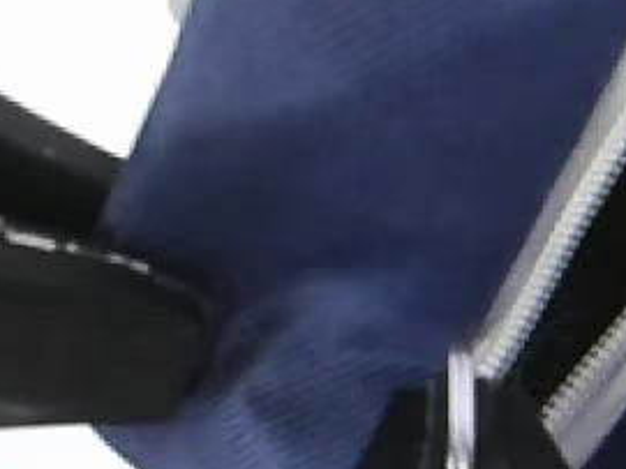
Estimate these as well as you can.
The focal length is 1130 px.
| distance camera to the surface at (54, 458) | 38.8 centimeters |
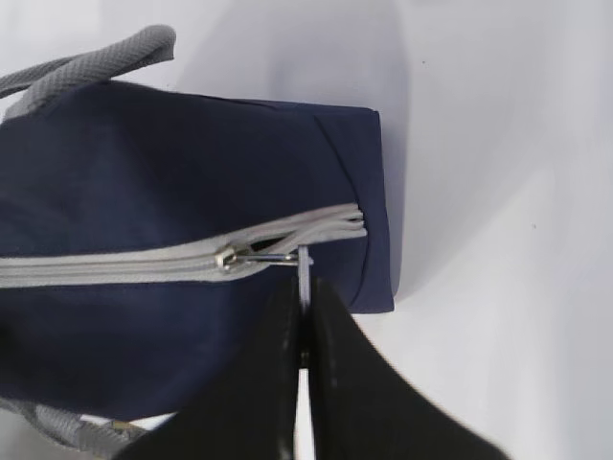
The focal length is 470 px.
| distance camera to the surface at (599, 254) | 26.0 centimeters |
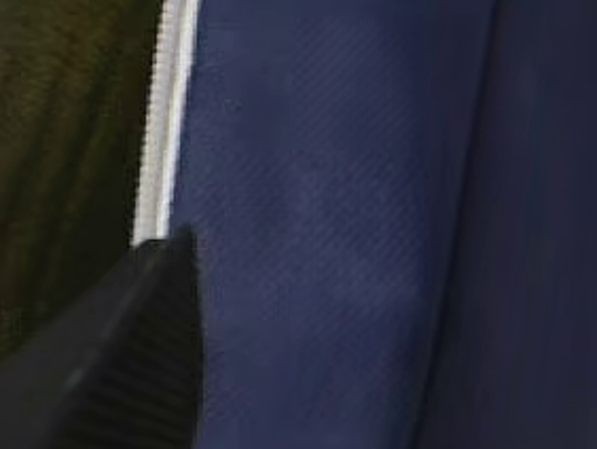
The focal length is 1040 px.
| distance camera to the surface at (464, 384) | 14.7 centimeters |
